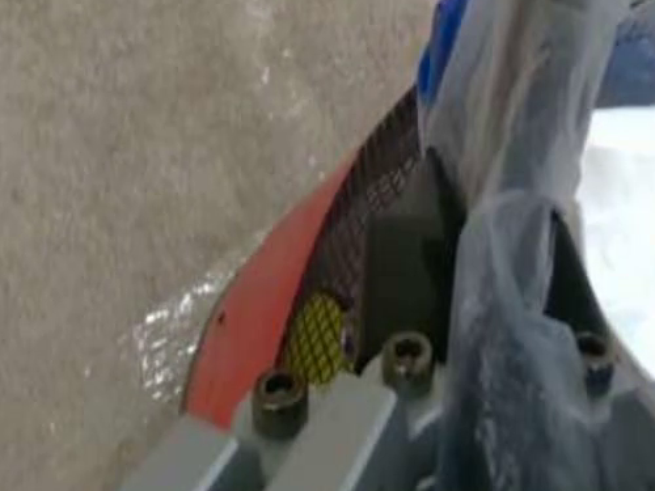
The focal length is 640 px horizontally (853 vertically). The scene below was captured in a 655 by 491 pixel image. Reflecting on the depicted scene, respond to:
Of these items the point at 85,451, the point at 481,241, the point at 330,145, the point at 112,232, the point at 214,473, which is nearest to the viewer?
the point at 214,473

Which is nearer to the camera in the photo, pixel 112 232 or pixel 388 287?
pixel 388 287

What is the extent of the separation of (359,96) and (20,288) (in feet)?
0.852

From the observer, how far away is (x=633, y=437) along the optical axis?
0.275 ft

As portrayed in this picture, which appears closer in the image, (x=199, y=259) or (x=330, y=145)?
(x=199, y=259)

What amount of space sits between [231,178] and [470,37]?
33.3cm

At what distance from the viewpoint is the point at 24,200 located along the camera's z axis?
40.1cm

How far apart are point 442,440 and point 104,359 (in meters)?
0.336

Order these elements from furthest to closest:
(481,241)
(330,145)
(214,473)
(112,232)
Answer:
(330,145), (112,232), (481,241), (214,473)

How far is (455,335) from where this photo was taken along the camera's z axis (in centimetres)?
10.0

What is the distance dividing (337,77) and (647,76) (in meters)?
0.356

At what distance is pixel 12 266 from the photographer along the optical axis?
15.34 inches

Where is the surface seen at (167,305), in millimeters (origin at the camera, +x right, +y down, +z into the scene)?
(-99, 27, 416)

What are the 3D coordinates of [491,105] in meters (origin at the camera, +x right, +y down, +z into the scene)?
(0.031, -0.020, 0.119)

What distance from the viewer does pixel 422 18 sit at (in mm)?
559

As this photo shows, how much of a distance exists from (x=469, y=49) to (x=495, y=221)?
4.1 centimetres

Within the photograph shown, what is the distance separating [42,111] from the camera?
41.8 cm

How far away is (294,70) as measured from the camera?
0.496 meters

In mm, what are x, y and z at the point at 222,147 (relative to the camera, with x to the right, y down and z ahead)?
(-72, -52, 456)

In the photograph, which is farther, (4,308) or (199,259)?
(199,259)

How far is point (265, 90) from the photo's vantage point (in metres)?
0.481

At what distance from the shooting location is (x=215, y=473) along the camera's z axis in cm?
8.0
